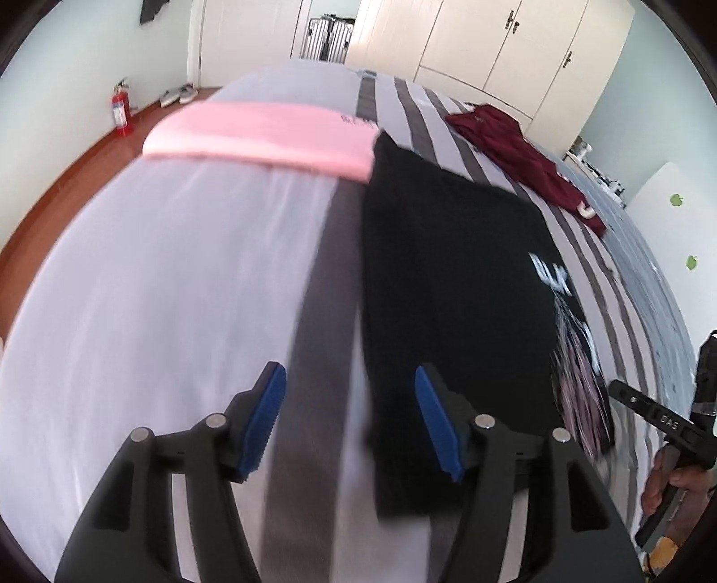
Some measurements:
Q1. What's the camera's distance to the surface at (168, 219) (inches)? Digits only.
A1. 7.8

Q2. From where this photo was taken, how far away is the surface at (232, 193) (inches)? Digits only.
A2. 9.1

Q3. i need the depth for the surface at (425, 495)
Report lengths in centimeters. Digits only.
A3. 12.6

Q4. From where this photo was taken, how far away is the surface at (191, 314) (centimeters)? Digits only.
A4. 15.9

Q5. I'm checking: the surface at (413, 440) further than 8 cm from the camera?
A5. Yep.

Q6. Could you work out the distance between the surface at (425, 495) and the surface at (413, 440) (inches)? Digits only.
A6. 1.5

